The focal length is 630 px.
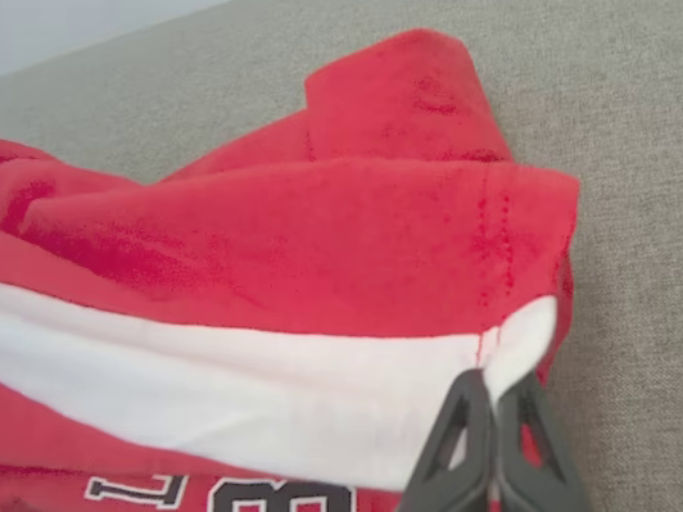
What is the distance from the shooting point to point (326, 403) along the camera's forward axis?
151 mm

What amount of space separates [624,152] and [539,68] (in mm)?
61

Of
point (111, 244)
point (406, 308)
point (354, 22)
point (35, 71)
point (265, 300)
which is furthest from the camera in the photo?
point (35, 71)

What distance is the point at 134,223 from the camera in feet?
0.650

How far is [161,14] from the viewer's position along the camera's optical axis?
683mm

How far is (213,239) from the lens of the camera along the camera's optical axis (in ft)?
0.609

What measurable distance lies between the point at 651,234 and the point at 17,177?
20.8cm

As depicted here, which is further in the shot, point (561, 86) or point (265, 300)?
point (561, 86)

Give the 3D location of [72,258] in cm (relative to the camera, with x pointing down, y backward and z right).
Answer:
(0.2, -21.0, -7.6)

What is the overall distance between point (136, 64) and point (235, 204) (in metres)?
0.260

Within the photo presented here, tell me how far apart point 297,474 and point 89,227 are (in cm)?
9.9

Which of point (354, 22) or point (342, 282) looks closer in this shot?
point (342, 282)

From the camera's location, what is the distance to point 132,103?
0.370 metres

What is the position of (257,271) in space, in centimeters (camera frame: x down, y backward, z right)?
(0.5, -18.0, -2.1)

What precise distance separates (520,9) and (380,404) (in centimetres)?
20.0

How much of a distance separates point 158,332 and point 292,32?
21.7cm

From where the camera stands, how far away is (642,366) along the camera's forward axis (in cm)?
14.6

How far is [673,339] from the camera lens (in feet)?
0.480

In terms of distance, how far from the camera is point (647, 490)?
12.8 centimetres

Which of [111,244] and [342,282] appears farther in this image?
[111,244]

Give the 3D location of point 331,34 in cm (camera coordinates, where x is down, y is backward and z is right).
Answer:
(-10.4, -33.1, -0.2)

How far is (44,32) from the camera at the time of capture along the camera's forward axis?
28.81 inches

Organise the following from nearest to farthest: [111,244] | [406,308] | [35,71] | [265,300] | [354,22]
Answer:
[406,308]
[265,300]
[111,244]
[354,22]
[35,71]
